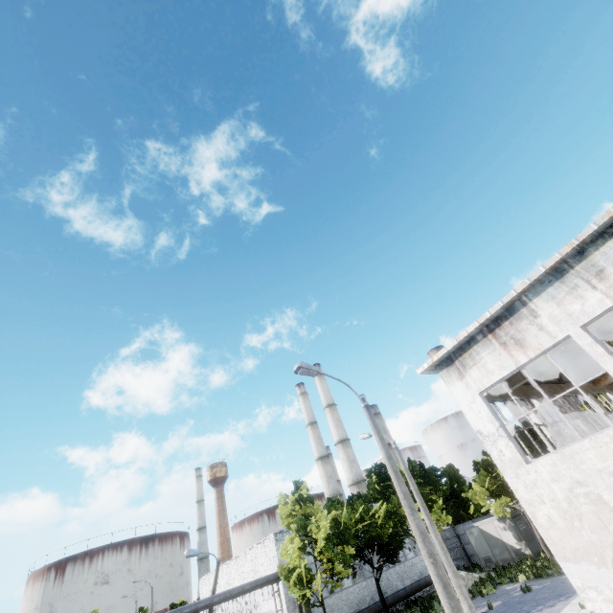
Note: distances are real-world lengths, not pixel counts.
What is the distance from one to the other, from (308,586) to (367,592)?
11.1 metres

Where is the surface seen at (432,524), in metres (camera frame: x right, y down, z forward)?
(6.23, 10.78, 15.16)

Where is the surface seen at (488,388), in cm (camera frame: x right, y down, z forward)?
(700, 314, 1177)

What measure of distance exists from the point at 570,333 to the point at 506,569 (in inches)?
1048

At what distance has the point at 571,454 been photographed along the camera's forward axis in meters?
9.37

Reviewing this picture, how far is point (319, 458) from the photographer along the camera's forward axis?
2104 inches

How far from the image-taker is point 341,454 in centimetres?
4844

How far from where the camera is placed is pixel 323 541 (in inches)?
853

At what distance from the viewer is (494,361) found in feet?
37.9

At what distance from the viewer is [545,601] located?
16500mm

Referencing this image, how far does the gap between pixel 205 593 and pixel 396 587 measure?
26.2 m

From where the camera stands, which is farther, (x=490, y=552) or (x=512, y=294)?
(x=490, y=552)

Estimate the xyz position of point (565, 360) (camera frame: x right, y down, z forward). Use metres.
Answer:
(16.80, 3.51, 19.88)

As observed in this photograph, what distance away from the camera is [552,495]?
9.65 meters

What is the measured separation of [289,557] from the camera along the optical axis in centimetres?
2066

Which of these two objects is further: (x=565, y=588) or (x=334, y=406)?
(x=334, y=406)

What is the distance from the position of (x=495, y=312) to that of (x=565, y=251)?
112 inches

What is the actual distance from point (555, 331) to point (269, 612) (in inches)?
1183

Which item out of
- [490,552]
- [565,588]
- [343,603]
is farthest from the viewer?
[490,552]

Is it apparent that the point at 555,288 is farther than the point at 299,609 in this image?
No

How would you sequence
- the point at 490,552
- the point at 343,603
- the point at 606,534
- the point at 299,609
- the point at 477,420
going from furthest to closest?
the point at 490,552 → the point at 343,603 → the point at 299,609 → the point at 477,420 → the point at 606,534

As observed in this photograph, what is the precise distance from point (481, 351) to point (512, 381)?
10.4ft

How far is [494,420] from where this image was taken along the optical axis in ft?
37.1
